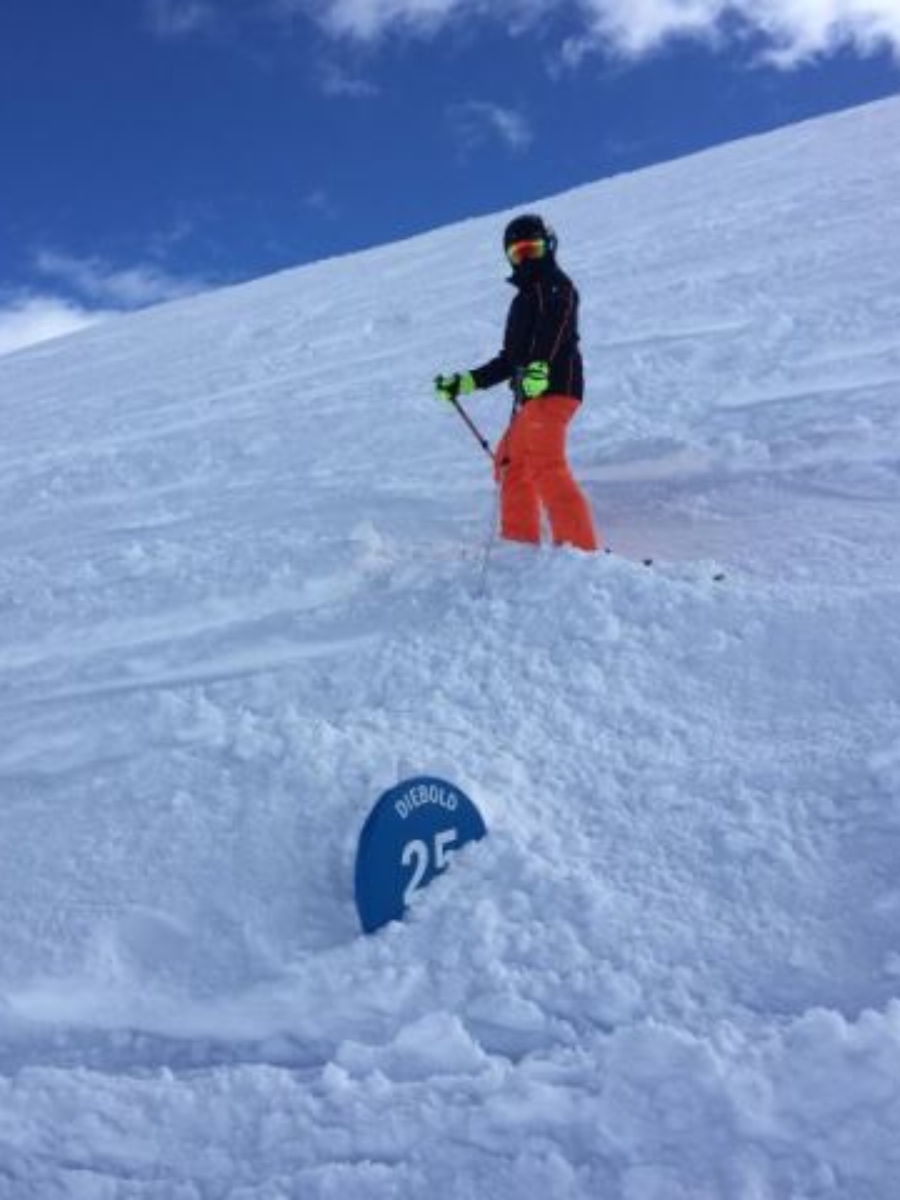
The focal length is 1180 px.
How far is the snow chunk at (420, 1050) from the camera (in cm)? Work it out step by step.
Endpoints: (332, 1061), (481, 1046)
Real span ≈ 37.2 cm
Span in pixels = √((481 − 332)² + (1061 − 1046)²) = 150 px
Depth = focal length × real span / span in pixels = 1180 × 37.2 / 150 = 292.6 cm
